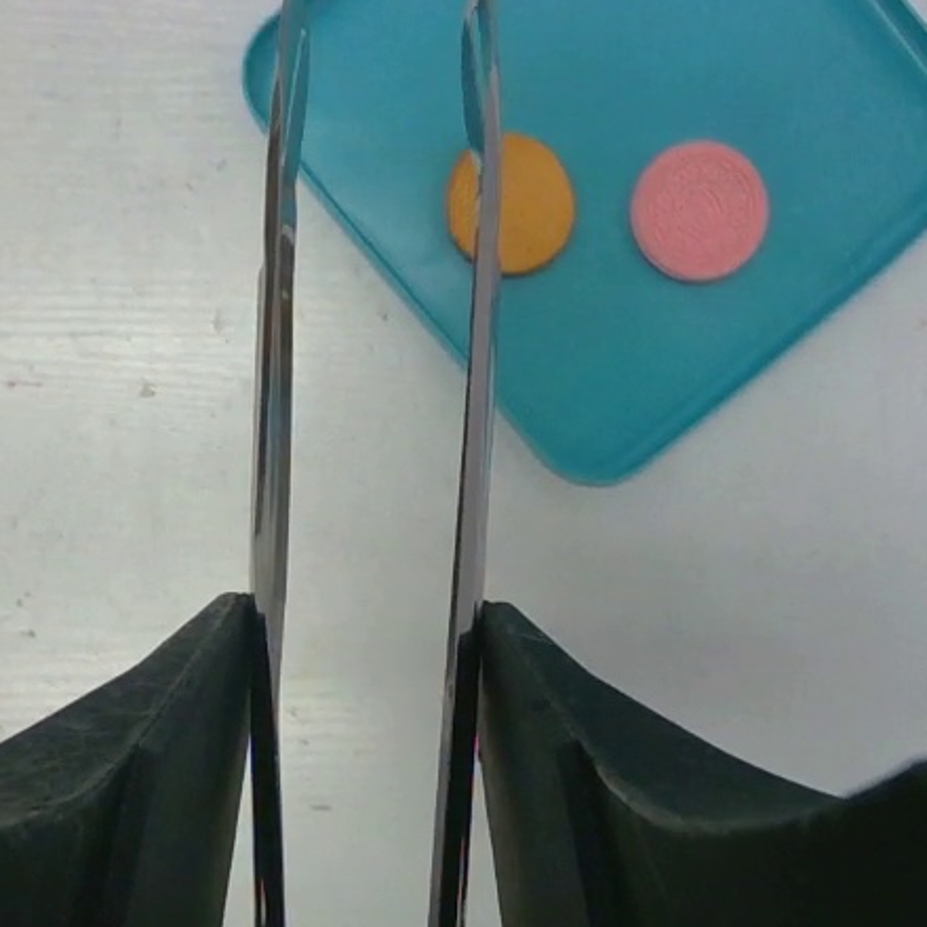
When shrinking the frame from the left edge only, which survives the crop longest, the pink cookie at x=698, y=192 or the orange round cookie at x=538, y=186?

the pink cookie

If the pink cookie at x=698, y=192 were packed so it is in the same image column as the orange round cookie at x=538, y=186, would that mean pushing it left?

yes

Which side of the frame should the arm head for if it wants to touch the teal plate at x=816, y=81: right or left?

right

